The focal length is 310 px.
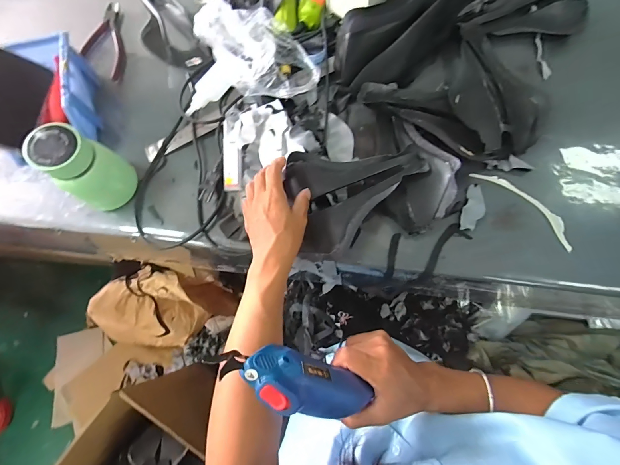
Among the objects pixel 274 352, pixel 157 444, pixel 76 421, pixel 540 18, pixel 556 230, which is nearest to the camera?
pixel 274 352

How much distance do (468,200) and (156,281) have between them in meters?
0.824

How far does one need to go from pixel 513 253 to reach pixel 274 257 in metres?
0.936

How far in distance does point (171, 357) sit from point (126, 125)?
94.4cm

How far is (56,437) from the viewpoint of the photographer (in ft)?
3.842

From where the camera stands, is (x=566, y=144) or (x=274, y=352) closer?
(x=274, y=352)

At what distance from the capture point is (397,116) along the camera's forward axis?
1.616ft

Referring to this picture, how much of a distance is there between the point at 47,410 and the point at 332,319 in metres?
1.312

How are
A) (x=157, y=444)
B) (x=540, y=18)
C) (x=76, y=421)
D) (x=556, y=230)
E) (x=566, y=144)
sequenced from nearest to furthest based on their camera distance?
(x=556, y=230)
(x=540, y=18)
(x=157, y=444)
(x=566, y=144)
(x=76, y=421)

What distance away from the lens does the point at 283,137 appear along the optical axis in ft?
1.535

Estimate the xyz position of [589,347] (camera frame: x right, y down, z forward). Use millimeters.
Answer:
(949, 393, 1065)

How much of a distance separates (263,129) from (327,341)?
0.380 m

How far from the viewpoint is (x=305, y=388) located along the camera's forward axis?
0.247 metres

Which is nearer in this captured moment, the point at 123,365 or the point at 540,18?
the point at 540,18

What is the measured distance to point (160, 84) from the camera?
597mm

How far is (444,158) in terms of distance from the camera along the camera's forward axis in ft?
1.445

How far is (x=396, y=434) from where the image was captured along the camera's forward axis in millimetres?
406

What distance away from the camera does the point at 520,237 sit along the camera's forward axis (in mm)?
937

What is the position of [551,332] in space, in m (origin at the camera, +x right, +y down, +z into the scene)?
(0.837, 0.347, 1.088)

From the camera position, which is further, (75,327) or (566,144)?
(75,327)

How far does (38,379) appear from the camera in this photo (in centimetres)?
121.0

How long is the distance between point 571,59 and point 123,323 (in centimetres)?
152.9

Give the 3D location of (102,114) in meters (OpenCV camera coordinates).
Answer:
(-0.359, -0.203, 0.545)
